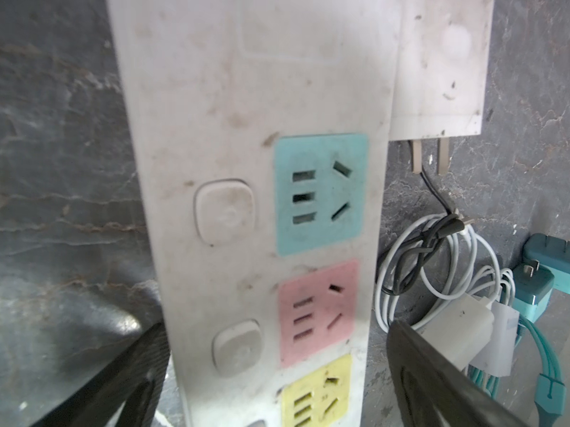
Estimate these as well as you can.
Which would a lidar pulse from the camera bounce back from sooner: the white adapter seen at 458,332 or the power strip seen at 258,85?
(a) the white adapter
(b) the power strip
b
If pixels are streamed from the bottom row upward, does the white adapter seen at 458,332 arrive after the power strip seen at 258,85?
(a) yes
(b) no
b
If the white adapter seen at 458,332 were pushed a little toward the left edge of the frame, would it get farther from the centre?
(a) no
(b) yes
a
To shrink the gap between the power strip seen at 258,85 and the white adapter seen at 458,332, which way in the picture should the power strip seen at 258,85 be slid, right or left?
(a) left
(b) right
b
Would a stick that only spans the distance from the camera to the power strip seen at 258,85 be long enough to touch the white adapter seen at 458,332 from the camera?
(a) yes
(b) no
b
